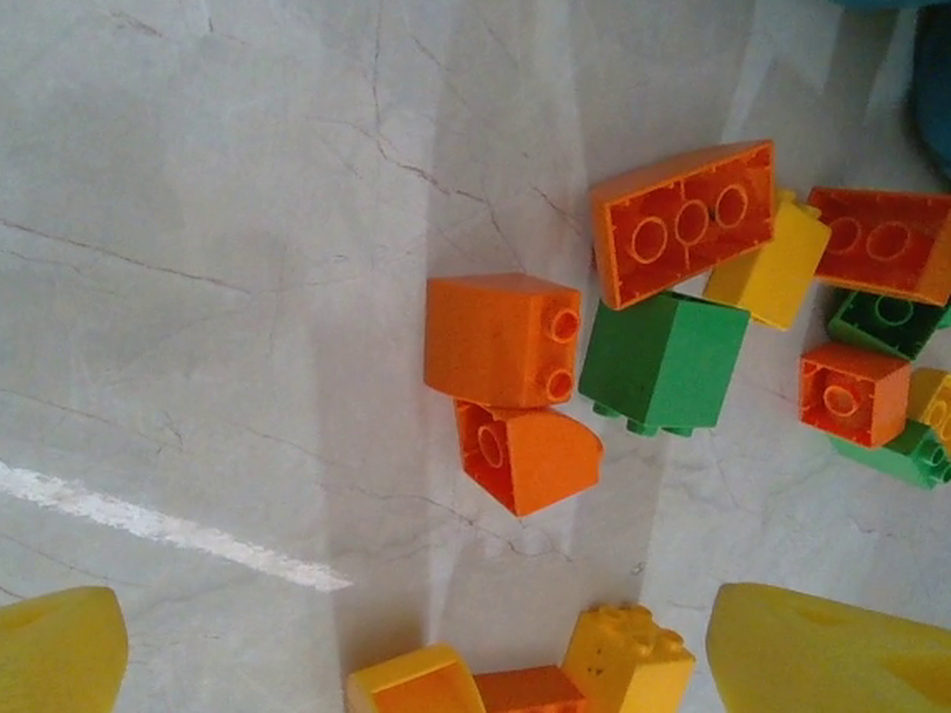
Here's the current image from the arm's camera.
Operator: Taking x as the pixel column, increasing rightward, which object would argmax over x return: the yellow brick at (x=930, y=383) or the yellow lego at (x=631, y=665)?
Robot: The yellow brick.
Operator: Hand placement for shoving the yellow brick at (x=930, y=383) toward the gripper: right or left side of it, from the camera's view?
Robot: Right.
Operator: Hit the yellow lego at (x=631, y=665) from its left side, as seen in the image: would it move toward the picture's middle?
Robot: No.
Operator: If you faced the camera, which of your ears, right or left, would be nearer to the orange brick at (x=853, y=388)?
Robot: Left.
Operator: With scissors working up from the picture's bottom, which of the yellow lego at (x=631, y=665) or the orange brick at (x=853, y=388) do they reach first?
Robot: The yellow lego.
